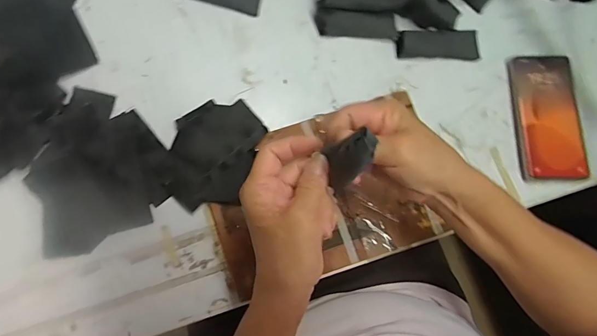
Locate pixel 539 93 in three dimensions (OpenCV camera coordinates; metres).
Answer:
(0.290, -0.091, 0.506)

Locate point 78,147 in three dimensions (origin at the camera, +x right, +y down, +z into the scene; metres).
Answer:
(-0.262, -0.024, 0.428)

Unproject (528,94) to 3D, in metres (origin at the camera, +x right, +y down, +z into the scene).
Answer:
(0.279, -0.090, 0.508)

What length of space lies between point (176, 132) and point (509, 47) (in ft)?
1.440

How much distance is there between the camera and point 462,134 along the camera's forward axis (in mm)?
501

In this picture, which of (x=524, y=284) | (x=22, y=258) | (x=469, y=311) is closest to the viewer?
(x=524, y=284)

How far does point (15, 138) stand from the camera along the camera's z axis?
1.332 feet

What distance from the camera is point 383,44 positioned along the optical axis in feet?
1.694

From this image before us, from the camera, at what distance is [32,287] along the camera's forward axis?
401mm

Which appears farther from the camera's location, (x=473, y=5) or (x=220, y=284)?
(x=473, y=5)

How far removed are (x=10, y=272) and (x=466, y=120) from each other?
57.2cm

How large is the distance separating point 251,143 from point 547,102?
362mm

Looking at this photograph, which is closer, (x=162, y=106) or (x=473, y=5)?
(x=162, y=106)

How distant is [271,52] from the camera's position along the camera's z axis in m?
0.498

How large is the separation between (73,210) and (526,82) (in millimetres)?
570

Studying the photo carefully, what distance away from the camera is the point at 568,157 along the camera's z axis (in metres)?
0.494

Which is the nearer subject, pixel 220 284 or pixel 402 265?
pixel 220 284

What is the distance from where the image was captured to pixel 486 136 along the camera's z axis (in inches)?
19.93

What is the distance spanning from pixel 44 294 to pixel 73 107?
0.728 feet

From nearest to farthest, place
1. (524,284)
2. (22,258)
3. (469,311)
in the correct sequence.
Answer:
(524,284), (22,258), (469,311)

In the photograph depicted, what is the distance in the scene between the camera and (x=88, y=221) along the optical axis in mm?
418

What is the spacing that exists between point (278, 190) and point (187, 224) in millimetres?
201

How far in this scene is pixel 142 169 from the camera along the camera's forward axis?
17.17 inches
